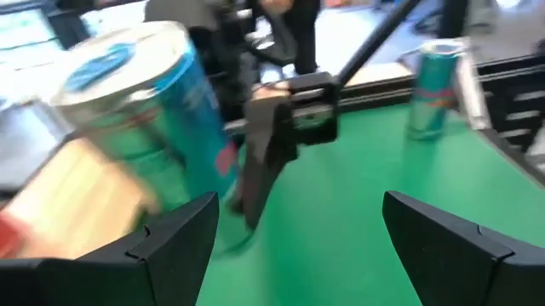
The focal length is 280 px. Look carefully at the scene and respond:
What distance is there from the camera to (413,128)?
0.406 meters

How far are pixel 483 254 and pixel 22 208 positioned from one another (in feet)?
1.601

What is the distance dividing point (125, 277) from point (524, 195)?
0.410 m

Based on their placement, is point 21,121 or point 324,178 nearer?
point 324,178

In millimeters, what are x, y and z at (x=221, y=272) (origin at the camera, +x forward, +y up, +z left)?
(298, -127, 58)

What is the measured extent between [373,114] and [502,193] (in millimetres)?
221

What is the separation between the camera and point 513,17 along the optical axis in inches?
96.32

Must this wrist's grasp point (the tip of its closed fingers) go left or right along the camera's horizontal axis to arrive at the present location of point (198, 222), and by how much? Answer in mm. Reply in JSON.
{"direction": "left", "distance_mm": 34}

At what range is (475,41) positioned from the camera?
2208 mm

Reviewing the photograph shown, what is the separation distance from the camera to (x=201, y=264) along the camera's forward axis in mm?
89

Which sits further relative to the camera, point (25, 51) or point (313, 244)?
point (25, 51)

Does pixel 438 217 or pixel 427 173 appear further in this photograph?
pixel 427 173

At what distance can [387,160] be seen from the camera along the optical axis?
1.286 ft

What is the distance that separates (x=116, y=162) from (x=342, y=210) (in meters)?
0.275

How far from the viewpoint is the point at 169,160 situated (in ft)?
0.377

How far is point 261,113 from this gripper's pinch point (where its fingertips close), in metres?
0.090

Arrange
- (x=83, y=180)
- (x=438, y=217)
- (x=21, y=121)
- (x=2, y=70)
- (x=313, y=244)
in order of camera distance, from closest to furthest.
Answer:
1. (x=438, y=217)
2. (x=313, y=244)
3. (x=83, y=180)
4. (x=21, y=121)
5. (x=2, y=70)

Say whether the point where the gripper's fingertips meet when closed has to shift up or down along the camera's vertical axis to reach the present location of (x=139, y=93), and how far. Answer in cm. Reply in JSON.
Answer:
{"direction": "up", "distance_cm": 4.1}

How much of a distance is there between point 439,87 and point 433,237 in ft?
1.116

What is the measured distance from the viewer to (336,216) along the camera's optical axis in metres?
0.333

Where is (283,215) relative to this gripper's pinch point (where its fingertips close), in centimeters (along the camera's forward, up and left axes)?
(23.7, -5.6, 0.0)

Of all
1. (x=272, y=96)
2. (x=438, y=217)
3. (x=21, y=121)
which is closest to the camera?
(x=438, y=217)

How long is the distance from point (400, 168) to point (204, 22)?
0.309 metres

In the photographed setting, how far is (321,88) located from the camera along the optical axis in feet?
0.639

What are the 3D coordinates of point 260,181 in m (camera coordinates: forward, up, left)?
(0.156, -0.015, 0.009)

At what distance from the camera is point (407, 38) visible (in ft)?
8.749

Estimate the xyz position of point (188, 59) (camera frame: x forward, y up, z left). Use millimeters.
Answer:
(111, 39, 35)
